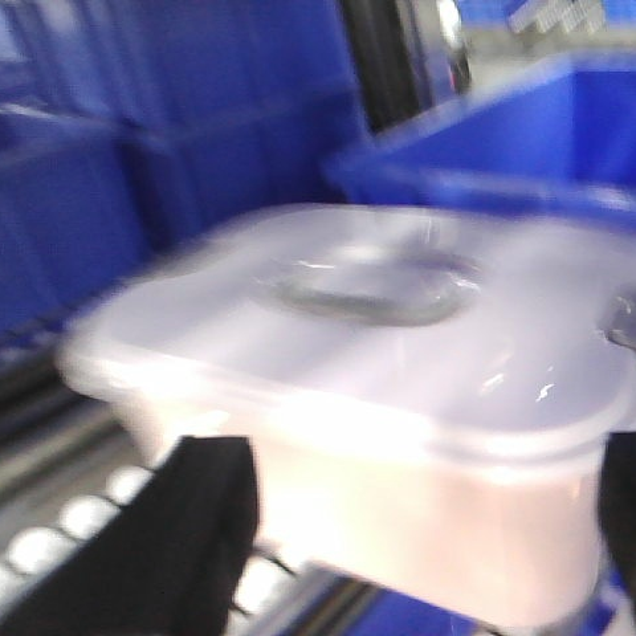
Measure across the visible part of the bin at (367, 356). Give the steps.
True span ≈ 24.0 cm
Opposite edges: (305, 564), (412, 208)
Span in the image = √((412 - 305)² + (564 - 208)²) = 372 px
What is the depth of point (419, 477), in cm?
27.3
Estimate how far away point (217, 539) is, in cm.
8.9
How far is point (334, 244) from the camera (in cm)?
42.7
